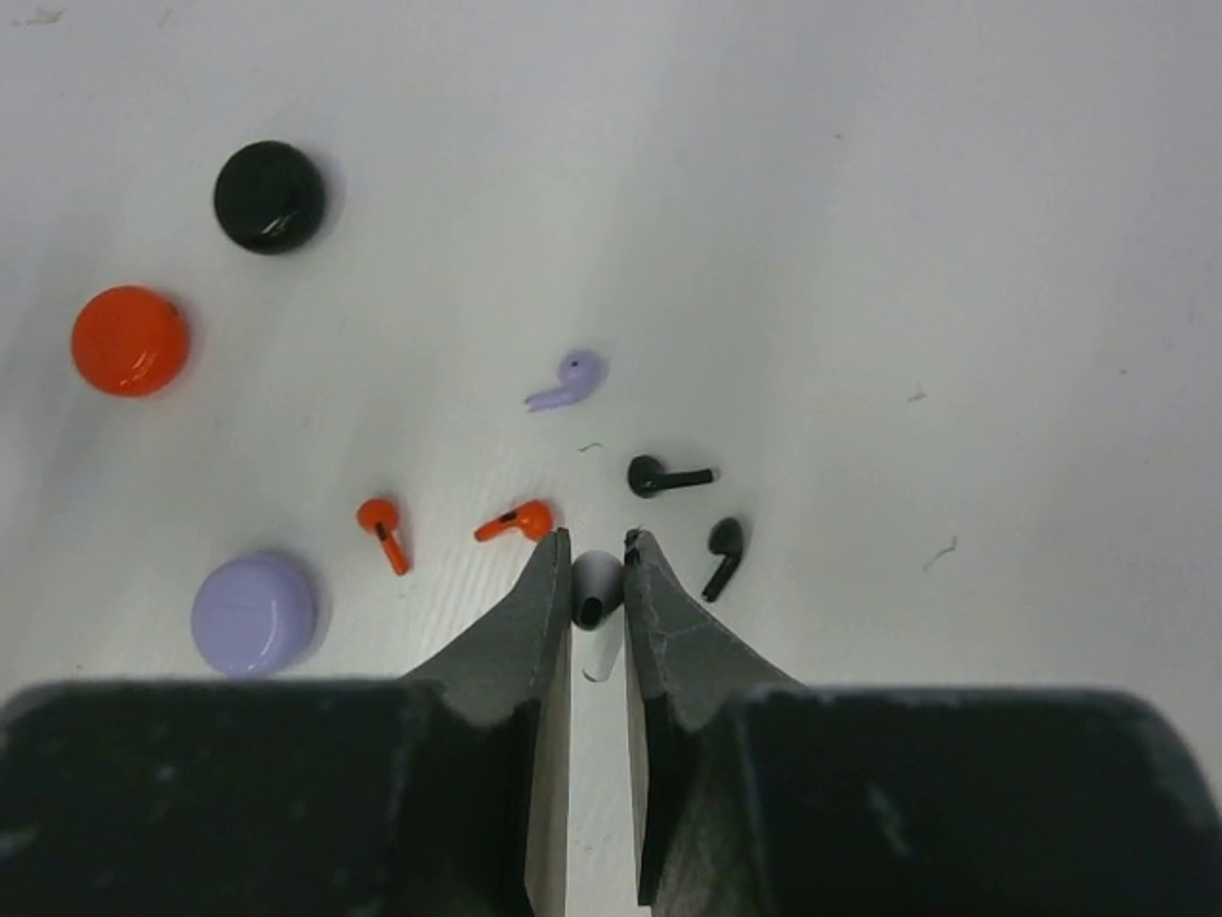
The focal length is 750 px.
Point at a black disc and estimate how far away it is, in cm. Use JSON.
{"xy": [268, 195], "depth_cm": 31.2}
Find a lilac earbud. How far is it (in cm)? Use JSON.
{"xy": [568, 379], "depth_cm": 29.2}
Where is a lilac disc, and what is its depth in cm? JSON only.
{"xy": [254, 612], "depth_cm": 29.2}
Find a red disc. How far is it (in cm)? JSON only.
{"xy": [130, 341], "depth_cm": 31.6}
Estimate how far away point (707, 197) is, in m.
0.299
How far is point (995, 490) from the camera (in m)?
0.269
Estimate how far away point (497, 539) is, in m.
0.297
